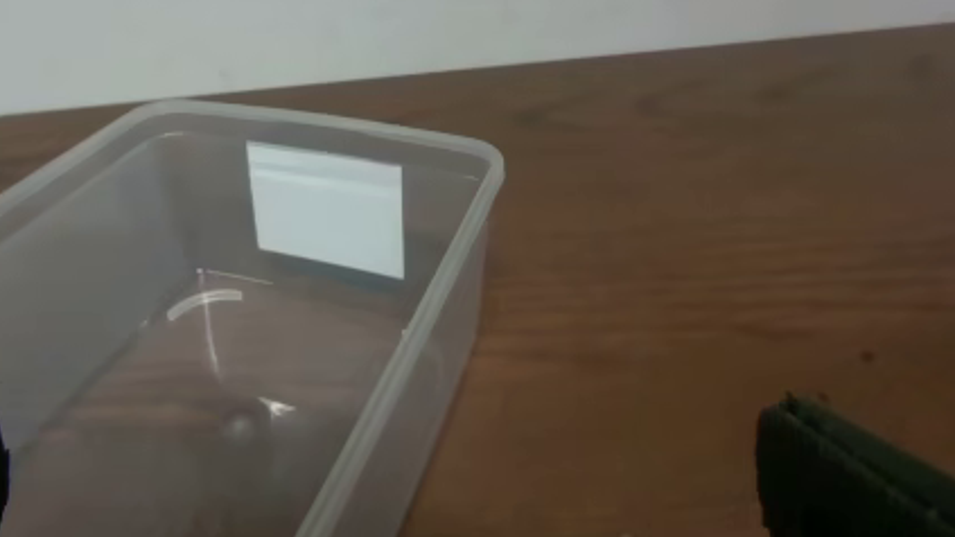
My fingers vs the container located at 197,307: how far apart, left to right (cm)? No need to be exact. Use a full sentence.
Lining my fingers up with the container located at 197,307 takes a sideways move of 11 centimeters left.
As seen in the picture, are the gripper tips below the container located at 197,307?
Yes.
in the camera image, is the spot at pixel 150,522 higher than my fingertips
No.
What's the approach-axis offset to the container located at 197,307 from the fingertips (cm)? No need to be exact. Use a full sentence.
The remaining forward travel before the fingers are even with the container located at 197,307 is 24 centimeters.
